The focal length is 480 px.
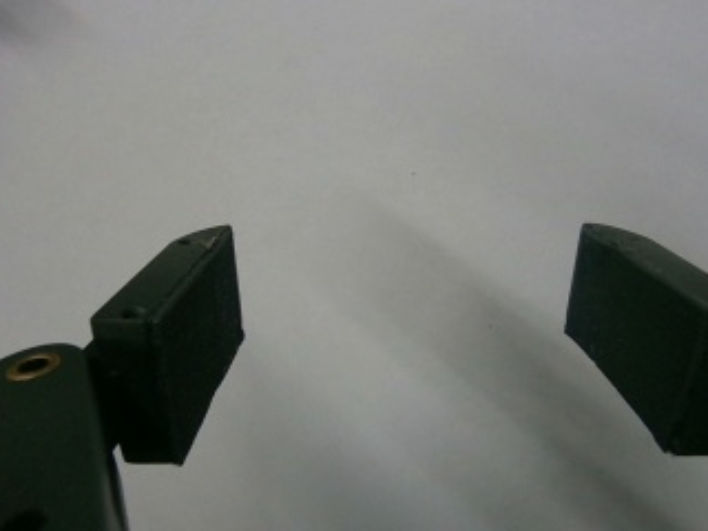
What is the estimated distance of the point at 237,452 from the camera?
0.468 feet

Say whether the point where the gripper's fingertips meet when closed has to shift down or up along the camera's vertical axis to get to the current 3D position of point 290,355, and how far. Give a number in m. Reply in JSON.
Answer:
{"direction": "down", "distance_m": 0.021}

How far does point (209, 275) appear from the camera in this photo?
89 mm

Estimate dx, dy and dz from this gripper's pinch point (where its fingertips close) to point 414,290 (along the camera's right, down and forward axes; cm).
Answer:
(0.6, 0.1, 3.5)

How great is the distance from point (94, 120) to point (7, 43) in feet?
0.352

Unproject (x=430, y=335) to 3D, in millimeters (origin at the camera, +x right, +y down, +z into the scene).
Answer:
(22, 20, 140)

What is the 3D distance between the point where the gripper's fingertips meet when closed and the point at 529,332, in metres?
0.042

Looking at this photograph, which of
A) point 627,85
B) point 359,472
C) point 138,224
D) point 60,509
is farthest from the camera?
point 138,224

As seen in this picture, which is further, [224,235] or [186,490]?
[186,490]

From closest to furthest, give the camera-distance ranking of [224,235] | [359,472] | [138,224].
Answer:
[224,235], [359,472], [138,224]

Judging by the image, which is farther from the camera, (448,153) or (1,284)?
(1,284)

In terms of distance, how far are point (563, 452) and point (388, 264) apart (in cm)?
7.2

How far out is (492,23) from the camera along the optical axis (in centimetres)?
18.0

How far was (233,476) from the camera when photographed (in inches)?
5.51

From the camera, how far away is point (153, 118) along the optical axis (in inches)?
8.42

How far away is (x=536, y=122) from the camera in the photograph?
15.7 cm

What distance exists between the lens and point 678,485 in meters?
0.107

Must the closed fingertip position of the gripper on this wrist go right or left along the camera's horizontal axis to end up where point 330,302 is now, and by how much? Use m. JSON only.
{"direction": "left", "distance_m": 0.020}

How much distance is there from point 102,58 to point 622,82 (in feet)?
0.774

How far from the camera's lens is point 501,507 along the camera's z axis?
116 mm

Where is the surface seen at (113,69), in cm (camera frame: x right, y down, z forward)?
(-11.6, -9.5, 23.7)

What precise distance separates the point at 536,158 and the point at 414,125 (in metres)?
0.044

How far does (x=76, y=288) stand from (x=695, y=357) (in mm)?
196

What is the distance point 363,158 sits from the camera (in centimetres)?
17.2

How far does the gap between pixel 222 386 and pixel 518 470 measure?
9.0 cm

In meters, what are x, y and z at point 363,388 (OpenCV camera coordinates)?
(0.003, 0.036, 0.139)

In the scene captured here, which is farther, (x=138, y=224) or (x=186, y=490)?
(x=138, y=224)
